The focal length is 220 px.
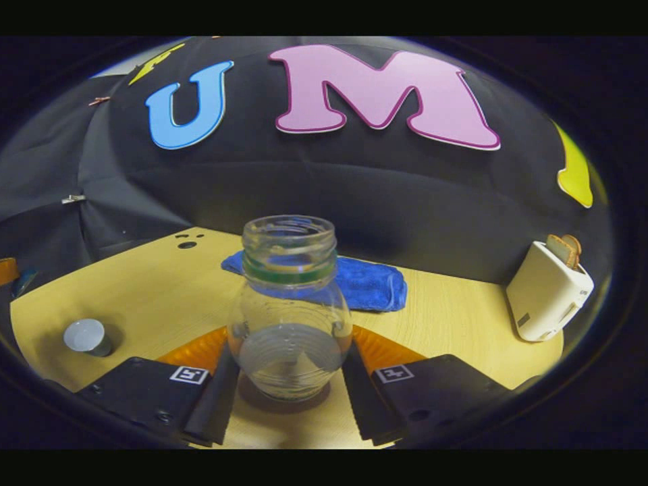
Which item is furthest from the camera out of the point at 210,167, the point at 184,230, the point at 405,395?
the point at 184,230

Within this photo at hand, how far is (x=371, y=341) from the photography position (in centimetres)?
11.3

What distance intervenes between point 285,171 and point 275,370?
404 millimetres

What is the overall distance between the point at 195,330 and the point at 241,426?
16.0 cm

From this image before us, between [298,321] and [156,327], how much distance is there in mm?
261

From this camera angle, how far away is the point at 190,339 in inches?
8.35

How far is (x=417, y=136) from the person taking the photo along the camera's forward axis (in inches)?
12.13

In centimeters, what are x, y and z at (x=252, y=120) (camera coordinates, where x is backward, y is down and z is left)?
(-36.5, -28.2, 12.6)

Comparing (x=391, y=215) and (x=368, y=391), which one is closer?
(x=368, y=391)

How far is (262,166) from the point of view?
42.1cm

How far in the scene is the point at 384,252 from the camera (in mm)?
458

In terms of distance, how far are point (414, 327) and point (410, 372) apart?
24.1 centimetres

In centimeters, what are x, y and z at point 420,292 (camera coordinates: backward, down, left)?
(-37.2, 9.6, -18.0)

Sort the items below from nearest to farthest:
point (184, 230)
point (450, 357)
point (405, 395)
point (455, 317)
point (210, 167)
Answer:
point (405, 395)
point (450, 357)
point (455, 317)
point (210, 167)
point (184, 230)

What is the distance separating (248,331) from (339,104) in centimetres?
39.0

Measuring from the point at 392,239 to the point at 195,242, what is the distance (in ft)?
1.561

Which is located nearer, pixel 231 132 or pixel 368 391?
pixel 368 391

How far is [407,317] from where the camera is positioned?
30.3cm

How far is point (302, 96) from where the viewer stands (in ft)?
1.001

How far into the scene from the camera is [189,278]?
348 millimetres

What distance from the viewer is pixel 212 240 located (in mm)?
528

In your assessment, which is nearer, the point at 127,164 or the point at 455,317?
the point at 455,317

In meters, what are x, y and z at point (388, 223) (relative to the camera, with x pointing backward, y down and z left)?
(-0.420, -0.044, -0.126)
